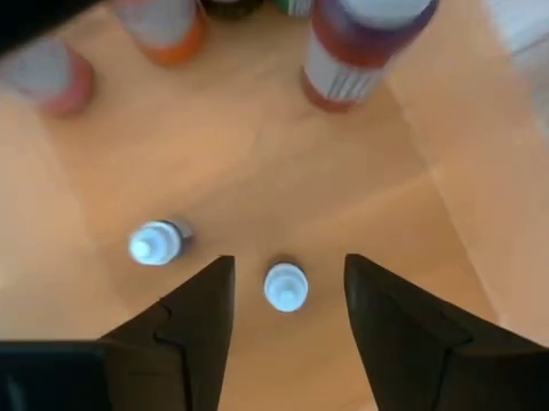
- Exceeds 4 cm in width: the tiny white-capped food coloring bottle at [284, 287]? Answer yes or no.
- No
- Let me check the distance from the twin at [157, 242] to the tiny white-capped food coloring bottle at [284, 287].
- About 5 cm
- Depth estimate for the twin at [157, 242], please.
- About 14 cm
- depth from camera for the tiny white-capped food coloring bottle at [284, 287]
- About 14 cm
